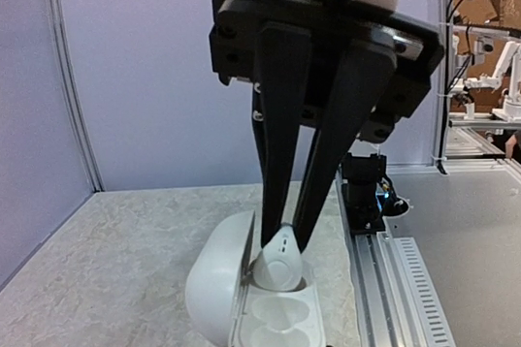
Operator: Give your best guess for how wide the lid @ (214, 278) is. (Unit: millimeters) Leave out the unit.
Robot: 13
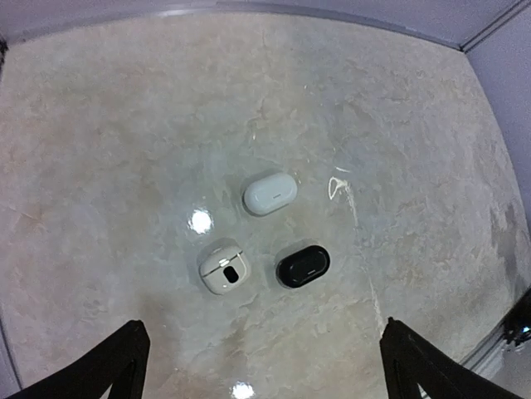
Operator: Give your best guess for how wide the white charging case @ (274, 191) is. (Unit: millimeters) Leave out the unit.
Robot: 39
